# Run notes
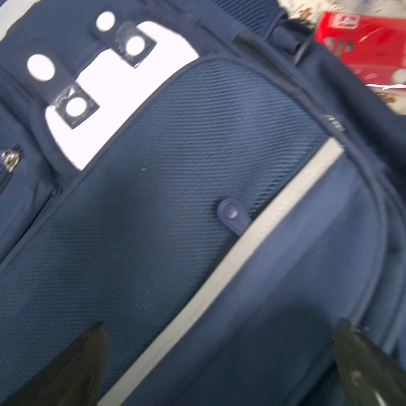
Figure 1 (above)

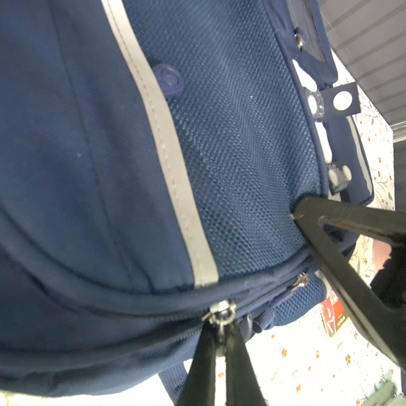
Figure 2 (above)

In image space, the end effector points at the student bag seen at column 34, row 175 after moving up.
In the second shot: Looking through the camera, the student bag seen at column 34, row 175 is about 6.3 cm away.
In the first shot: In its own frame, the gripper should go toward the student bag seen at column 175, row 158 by 2.4 cm to the left and 4.9 cm up.
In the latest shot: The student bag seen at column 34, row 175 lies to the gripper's left.
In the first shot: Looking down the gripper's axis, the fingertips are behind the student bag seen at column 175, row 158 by 7.0 cm.
